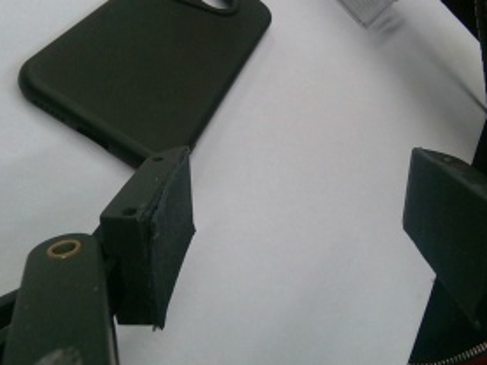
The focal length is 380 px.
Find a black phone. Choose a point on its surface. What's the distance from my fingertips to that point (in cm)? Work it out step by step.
Where the fingertips would meet: at (295, 177), depth ≈ 11.2 cm
Black phone: at (134, 76), depth ≈ 18.1 cm
Ahead = object depth - fingertip depth = 18.1 - 11.2 = 6.9 cm
Right of the fingertips ≈ -7.1 cm
Down from the fingertips ≈ -4.7 cm
Total distance = sqrt(ahead^2 + right^2 + down^2) = sqrt(6.9^2 + (-7.1)^2 + (-4.7)^2) = 11.0 cm
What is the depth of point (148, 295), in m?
0.07
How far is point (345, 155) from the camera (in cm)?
25.3
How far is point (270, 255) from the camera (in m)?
0.19
